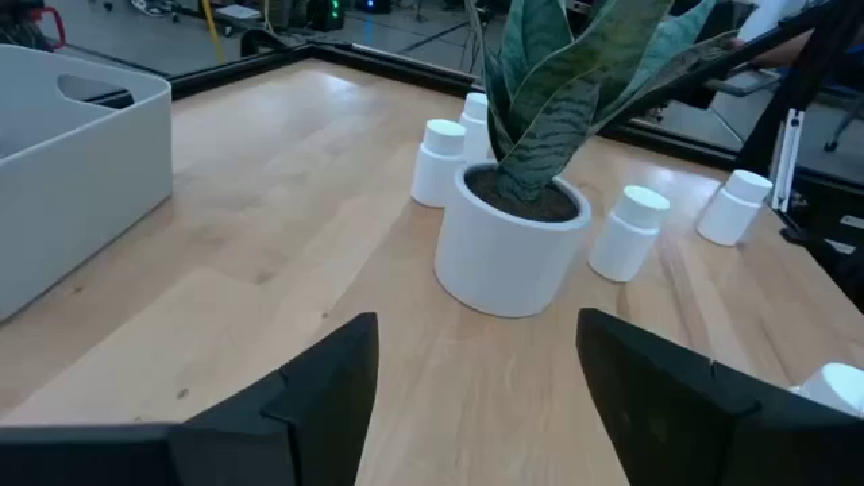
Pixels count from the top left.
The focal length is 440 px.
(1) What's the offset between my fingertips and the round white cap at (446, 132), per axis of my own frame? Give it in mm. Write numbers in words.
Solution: Two millimetres left, twenty-one millimetres up, two hundred seventy-six millimetres forward.
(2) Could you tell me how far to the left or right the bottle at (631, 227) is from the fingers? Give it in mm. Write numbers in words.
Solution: One hundred thirty-eight millimetres right.
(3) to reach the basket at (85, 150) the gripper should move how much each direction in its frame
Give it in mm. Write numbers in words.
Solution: Two hundred three millimetres left, twenty-four millimetres up, one hundred forty-five millimetres forward.
